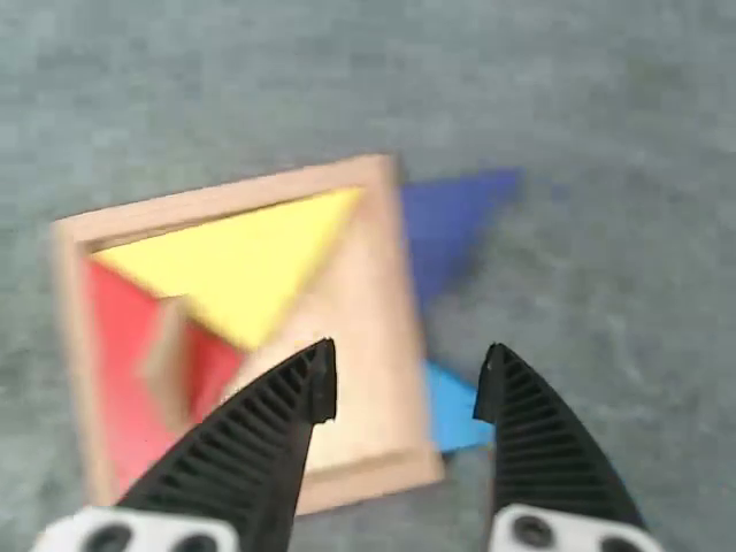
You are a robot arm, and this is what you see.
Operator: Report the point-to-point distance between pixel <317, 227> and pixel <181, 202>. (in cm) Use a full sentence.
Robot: The real-world distance between pixel <317, 227> and pixel <181, 202> is approximately 5.4 centimetres.
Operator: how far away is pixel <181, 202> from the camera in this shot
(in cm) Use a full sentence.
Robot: From where the picture was taken, pixel <181, 202> is about 20.0 centimetres away.
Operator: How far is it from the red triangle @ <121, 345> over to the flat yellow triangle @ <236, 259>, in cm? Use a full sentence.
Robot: The straight-line distance between the red triangle @ <121, 345> and the flat yellow triangle @ <236, 259> is 5.4 centimetres.
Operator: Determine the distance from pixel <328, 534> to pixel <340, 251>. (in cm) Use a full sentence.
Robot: Measured in 3D, the distance from pixel <328, 534> to pixel <340, 251> is 10.7 centimetres.
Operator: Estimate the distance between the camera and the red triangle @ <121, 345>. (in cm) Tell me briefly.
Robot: The red triangle @ <121, 345> is at a depth of 19.7 centimetres.
